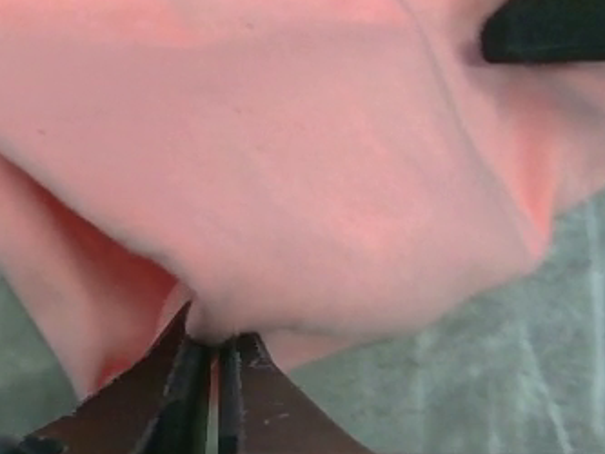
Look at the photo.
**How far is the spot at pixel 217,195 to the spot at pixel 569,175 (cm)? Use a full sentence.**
The vector from the spot at pixel 217,195 to the spot at pixel 569,175 has a length of 14.3 cm.

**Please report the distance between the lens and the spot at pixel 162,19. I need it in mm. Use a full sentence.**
From the viewpoint of this photo, the spot at pixel 162,19 is 176 mm away.

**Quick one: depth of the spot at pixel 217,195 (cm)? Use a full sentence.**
Measured from the camera, the spot at pixel 217,195 is 16.0 cm away.

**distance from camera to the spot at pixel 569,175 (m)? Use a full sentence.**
The distance between the lens and the spot at pixel 569,175 is 0.251 m.

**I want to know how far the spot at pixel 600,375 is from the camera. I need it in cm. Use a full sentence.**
The distance between the lens and the spot at pixel 600,375 is 26.0 cm.

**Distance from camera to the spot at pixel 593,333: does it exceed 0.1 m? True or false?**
True

